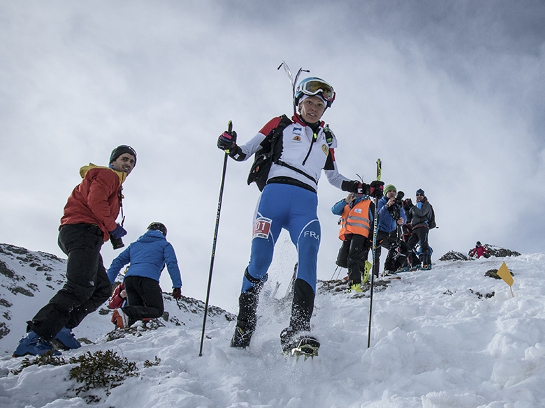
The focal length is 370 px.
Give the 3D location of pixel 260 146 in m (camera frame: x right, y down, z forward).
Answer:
(-0.14, -0.68, 4.41)

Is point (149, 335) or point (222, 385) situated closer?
point (222, 385)

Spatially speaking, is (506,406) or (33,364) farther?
(33,364)

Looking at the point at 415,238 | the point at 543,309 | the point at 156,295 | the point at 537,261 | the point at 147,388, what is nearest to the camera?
the point at 147,388

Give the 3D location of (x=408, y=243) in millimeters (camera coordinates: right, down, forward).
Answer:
(4304, 1258, 11737)

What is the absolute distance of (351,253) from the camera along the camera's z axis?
842 centimetres

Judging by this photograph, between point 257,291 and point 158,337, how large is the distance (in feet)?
4.95

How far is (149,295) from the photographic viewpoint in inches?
248

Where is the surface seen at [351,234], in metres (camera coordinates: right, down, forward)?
(1.85, 0.72, 8.65)

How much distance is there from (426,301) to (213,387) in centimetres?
392

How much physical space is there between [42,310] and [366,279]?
7.11m

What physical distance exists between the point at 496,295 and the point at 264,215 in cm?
348

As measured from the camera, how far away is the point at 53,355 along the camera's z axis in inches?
142

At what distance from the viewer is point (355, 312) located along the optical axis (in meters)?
5.32

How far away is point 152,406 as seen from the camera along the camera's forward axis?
7.76ft

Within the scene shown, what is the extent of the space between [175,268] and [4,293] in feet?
17.0

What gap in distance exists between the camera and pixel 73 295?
411cm

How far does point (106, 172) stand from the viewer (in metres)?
4.61

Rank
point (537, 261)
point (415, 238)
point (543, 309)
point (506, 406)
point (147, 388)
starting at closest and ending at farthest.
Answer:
point (506, 406) → point (147, 388) → point (543, 309) → point (537, 261) → point (415, 238)

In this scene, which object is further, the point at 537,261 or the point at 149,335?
the point at 537,261

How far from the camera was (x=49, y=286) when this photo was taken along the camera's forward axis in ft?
35.1

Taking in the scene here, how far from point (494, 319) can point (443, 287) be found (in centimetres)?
296

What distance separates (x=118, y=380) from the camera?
2.75 meters
